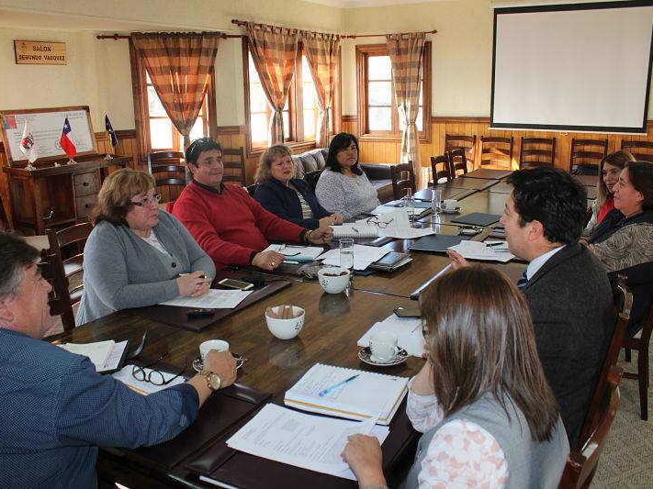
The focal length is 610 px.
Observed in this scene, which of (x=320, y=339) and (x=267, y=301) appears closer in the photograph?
(x=320, y=339)

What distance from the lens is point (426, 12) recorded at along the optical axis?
764cm

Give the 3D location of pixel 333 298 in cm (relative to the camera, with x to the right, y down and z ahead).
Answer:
(3, 20, 220)

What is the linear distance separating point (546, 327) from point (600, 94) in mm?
6130

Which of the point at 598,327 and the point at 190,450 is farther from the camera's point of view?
the point at 598,327

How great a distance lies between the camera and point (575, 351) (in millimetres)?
1539

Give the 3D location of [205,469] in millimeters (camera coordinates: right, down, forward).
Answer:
(-245, 454, 1233)

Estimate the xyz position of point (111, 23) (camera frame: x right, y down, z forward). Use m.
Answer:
(-1.91, -1.97, 5.44)

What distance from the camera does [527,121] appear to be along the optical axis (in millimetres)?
7274

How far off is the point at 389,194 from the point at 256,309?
505cm

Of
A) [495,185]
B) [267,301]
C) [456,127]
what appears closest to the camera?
[267,301]

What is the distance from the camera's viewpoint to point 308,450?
4.24ft

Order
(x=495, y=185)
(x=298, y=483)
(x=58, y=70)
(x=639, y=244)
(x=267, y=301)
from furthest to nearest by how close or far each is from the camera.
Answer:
(x=58, y=70)
(x=495, y=185)
(x=639, y=244)
(x=267, y=301)
(x=298, y=483)

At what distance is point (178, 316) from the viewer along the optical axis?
2.03 metres

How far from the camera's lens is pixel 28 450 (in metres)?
1.25

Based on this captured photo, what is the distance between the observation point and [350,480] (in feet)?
3.95

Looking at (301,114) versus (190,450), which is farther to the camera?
(301,114)

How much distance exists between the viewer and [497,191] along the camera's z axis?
4511mm

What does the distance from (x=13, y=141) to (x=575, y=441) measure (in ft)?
18.1

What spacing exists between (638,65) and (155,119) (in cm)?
529

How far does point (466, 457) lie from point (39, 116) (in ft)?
19.2

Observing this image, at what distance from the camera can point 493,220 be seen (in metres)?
3.47

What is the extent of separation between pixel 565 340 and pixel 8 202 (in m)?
5.61
